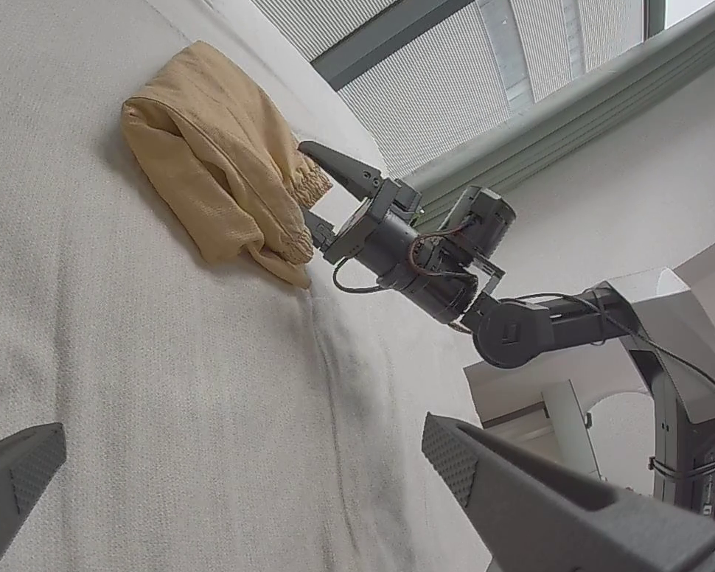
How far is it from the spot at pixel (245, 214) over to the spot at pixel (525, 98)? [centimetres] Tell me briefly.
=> Roughly 182.7 centimetres in a straight line.
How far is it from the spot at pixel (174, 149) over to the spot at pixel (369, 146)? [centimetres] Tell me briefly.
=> Roughly 123.0 centimetres in a straight line.
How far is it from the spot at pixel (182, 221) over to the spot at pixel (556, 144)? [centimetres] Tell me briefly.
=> Roughly 203.3 centimetres in a straight line.
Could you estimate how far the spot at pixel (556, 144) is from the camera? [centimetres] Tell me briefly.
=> I'd estimate 181.8 centimetres.
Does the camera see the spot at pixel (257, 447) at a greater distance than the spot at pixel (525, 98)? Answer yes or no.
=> No
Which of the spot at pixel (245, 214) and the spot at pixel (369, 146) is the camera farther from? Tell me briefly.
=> Farther: the spot at pixel (369, 146)
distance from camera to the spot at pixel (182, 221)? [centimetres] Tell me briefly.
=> Its depth is about 25.5 centimetres.
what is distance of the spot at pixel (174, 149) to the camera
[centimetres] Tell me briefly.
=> It's about 23.6 centimetres away.
